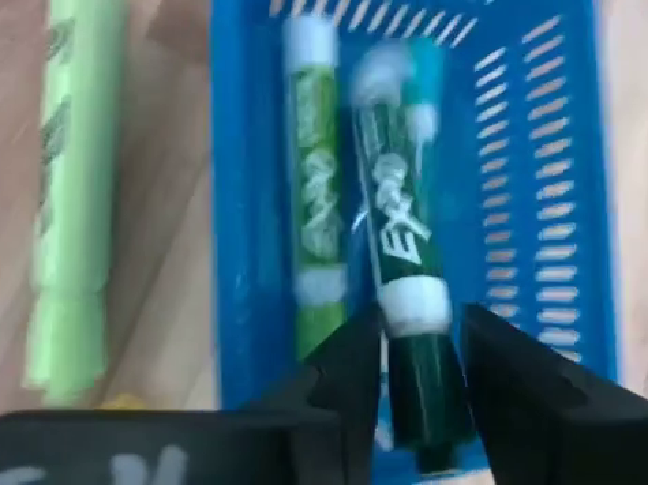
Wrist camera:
State the gripper-frame displacement from the fingertips to the blue basket at <540, 199>. Report lengths in cm. Round it. 5 cm right, 2 cm up and 6 cm forward
